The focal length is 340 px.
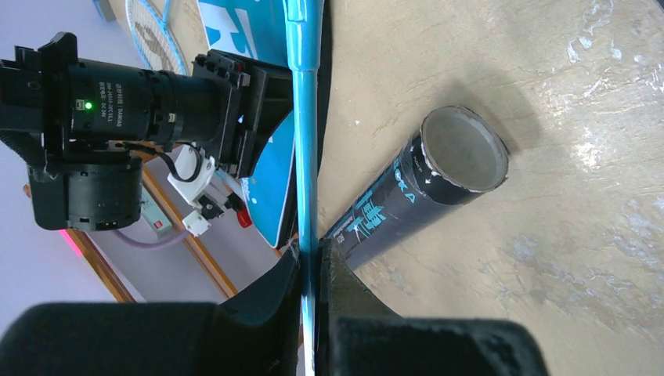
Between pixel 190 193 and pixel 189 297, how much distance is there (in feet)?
1.38

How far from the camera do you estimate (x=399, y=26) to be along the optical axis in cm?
25.4

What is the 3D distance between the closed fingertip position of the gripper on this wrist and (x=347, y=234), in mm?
206

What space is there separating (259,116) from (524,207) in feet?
0.75

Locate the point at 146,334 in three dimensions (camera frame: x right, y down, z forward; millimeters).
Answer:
(-18, 14, 32)

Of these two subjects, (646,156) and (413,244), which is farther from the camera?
(413,244)

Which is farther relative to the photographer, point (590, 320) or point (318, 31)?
point (590, 320)

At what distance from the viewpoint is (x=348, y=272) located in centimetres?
11.0

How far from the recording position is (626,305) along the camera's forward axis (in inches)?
9.57

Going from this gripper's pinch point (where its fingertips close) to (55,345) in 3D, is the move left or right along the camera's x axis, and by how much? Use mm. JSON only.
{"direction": "left", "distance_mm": 19}

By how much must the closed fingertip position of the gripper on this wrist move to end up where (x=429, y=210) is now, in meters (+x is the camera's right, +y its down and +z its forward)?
(0.076, -0.011, 0.099)

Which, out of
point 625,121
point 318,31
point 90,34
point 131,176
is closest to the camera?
point 318,31

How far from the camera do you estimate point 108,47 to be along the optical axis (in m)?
0.75

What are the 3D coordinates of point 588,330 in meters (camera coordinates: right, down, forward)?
(0.210, 0.117, 0.278)

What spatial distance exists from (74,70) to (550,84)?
0.30 m

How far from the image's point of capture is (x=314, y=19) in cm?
8.8

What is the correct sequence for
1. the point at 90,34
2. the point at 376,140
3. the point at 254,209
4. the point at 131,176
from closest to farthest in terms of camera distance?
the point at 131,176 → the point at 376,140 → the point at 254,209 → the point at 90,34

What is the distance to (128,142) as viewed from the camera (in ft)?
0.84

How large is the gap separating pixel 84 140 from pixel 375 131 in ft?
0.79

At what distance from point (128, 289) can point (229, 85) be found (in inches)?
19.44

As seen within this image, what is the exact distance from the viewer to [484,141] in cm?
24.4

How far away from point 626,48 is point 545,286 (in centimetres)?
19.5

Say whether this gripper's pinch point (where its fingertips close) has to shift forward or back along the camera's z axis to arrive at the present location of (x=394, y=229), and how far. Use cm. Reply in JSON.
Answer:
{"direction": "forward", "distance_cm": 14.3}

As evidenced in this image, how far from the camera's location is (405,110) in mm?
293

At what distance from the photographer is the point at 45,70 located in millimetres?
202

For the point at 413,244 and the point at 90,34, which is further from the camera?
the point at 90,34

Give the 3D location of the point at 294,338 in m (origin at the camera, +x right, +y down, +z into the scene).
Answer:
(-0.013, 0.044, 0.101)
